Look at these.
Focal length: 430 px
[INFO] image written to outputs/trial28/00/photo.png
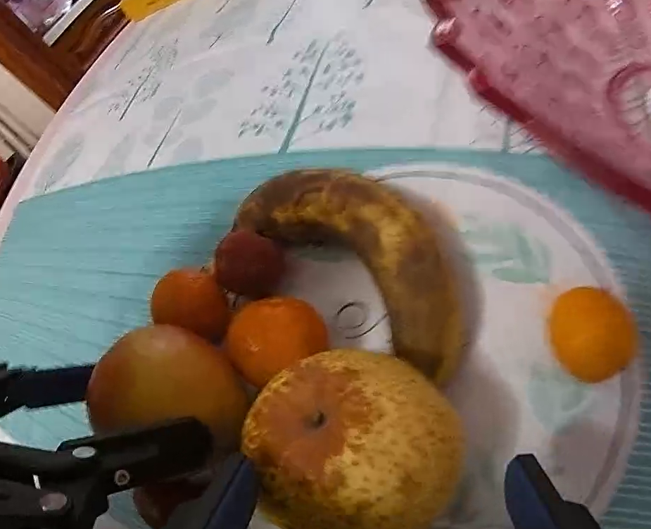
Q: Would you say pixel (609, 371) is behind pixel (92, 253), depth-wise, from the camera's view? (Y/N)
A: N
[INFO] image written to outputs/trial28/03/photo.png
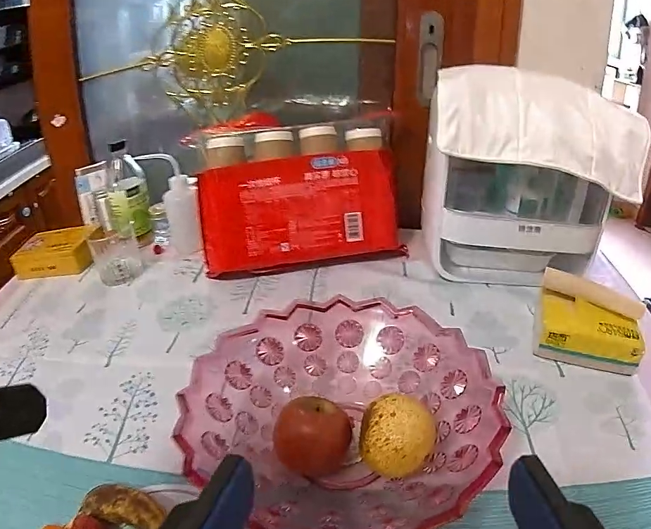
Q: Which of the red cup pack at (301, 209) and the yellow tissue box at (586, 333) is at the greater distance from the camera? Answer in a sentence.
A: Of the red cup pack at (301, 209) and the yellow tissue box at (586, 333), the one sitting further away is the red cup pack.
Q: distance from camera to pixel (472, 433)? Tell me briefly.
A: Pixel (472, 433) has a depth from the camera of 31.9cm.
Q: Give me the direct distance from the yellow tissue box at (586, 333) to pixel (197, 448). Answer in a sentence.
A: From the yellow tissue box at (586, 333) to pixel (197, 448) it is 42.1cm.
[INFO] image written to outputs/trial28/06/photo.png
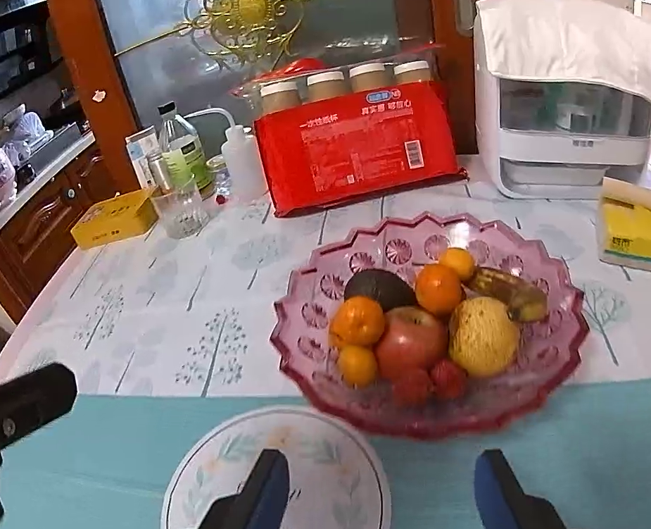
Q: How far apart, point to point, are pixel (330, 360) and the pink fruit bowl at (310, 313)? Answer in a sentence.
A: The distance from pixel (330, 360) to the pink fruit bowl at (310, 313) is 5.4cm.
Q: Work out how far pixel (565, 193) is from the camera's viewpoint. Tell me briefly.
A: From the lens, pixel (565, 193) is about 56.9cm away.
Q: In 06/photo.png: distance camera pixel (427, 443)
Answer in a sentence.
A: Judging by eye, pixel (427, 443) is 32.8cm from the camera.
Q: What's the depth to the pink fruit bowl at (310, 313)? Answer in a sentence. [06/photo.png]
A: The camera is separated from the pink fruit bowl at (310, 313) by 41.4cm.
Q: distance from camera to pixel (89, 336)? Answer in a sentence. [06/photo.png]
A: Seen from the camera, pixel (89, 336) lies at a depth of 55.5cm.
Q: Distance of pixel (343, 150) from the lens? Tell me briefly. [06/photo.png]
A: Pixel (343, 150) lies at roughly 61.4cm from the camera.
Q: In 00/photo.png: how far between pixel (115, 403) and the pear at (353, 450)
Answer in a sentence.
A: A string stretched from pixel (115, 403) to the pear at (353, 450) would measure 9.3cm.
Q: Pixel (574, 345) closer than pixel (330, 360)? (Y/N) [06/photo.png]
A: Y
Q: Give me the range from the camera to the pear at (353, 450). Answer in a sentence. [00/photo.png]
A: The z-distance from the camera to the pear at (353, 450) is 10.5cm.
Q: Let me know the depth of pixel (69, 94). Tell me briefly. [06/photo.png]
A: The photo places pixel (69, 94) at a depth of 184.2cm.
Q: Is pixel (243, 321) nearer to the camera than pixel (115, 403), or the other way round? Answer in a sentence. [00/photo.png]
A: Comparing how far pixel (115, 403) and pixel (243, 321) are from the camera, the nearer is pixel (115, 403).
